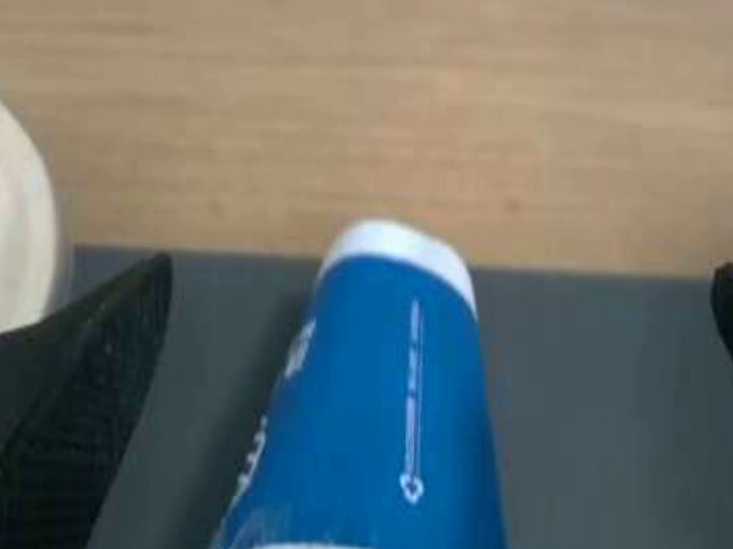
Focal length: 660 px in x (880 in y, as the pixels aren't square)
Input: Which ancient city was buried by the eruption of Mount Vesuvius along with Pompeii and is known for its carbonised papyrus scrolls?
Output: It was Herculaneum, which was buried in AD 79.
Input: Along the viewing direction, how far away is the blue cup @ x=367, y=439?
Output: It's roughly 14.6cm from the lens.
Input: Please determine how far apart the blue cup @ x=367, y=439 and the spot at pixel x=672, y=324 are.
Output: About 17.1cm.
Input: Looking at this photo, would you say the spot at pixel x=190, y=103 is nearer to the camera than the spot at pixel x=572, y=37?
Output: Yes.
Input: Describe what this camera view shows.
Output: A blurry close-up shows a blue item with a white end and white printing, lying between two black gripper fingers. Beneath it is a dark grey surface, with light wood-look material beyond. Part of a rounded, pale object shows at the left edge.
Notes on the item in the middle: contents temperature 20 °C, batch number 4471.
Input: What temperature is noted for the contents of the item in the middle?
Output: 20 °C
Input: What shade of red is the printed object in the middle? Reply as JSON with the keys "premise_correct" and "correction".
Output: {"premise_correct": false, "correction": "The printed object in the middle is blue with a white end, not red."}
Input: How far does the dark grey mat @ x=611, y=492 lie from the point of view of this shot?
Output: Maybe 22.6cm.
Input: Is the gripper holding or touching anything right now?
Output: No, the black gripper fingers are open and don't appear to be holding anything.
